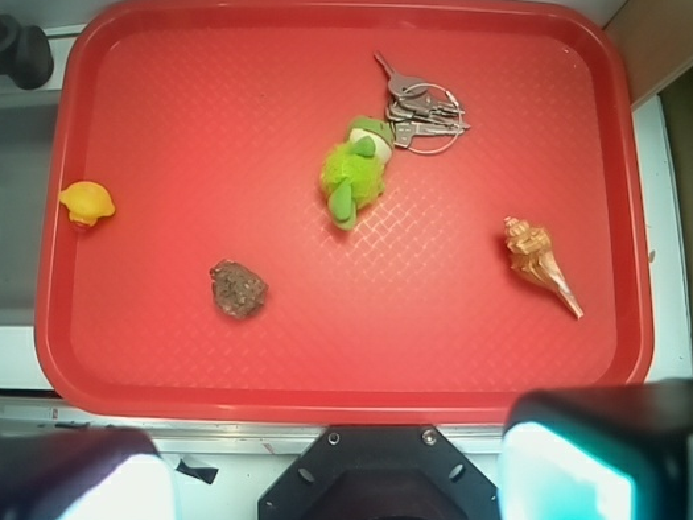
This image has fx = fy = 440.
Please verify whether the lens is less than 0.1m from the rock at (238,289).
Nope.
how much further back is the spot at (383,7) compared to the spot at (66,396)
0.048m.
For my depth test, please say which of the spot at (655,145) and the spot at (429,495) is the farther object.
The spot at (655,145).
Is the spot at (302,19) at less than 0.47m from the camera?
Yep.
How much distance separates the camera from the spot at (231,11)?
0.321m.
